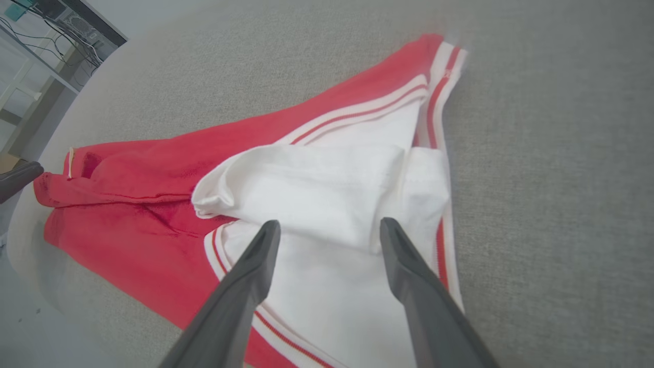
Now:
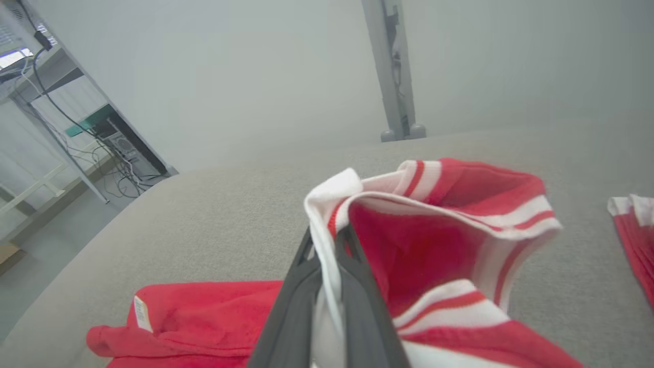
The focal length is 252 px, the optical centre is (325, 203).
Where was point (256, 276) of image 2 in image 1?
[207, 119]
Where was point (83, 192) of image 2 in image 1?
[60, 92]
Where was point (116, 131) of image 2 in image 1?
[65, 7]
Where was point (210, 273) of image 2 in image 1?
[162, 128]
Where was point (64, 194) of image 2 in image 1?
[42, 96]
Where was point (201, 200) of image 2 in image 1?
[151, 55]
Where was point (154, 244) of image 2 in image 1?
[109, 111]
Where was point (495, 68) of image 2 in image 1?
out of view
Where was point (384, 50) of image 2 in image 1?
out of view
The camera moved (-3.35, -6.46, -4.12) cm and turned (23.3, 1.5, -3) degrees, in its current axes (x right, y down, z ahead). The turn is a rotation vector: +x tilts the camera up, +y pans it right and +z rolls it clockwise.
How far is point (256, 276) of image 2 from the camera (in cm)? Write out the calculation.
Match in image 1: (207, 119)
Lens distortion: small
Corrected for the turn = (207, 119) rotated by (-23.3, -1.5, 3) degrees = (207, 218)
Parallax in y = 218 - 276 = -58 px
Pixels from centre = 218 - 203 = 15 px
Depth = (focal length * move down - pixels from centre * move ahead) / parallax = (252 * (-6.46) - 15 * (-4.12)) / (-58) = (-1627.92 - (-61.8)) / (-58) = -1566.12 / (-58) = 27.0 cm
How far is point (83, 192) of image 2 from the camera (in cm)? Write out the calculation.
Match in image 1: (60, 92)
Lens distortion: too large to triangulate
Depth by eye ~ 179.2 cm
